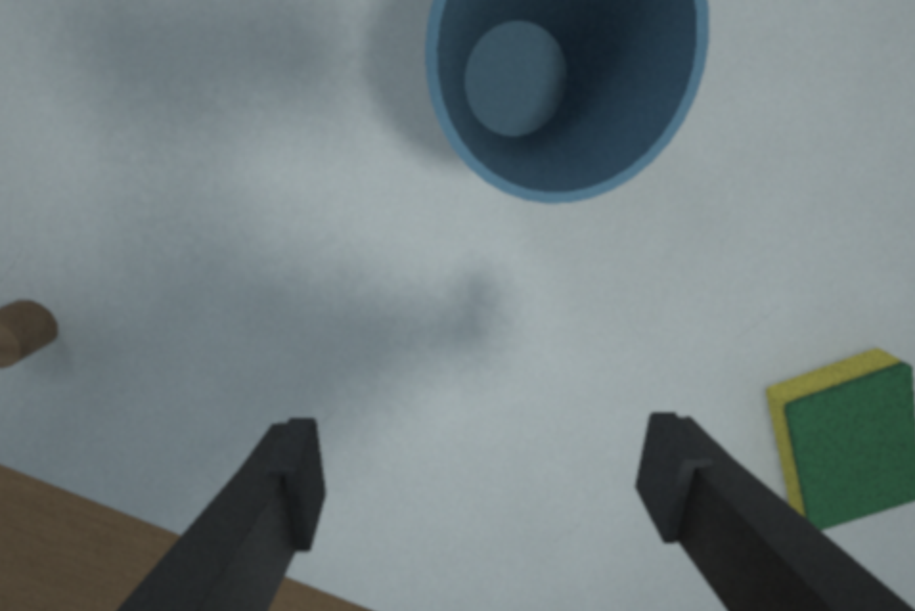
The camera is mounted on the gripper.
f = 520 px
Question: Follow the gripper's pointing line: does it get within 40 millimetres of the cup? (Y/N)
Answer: N

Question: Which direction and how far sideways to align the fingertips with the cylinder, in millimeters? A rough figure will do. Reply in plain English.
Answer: For the cylinder: 211 millimetres to the left.

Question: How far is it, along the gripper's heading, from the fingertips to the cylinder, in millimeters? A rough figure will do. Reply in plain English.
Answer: Estimated 136 millimetres.

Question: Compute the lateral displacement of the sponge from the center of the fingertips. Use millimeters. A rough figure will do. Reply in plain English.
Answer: Something like 212 millimetres to the right.

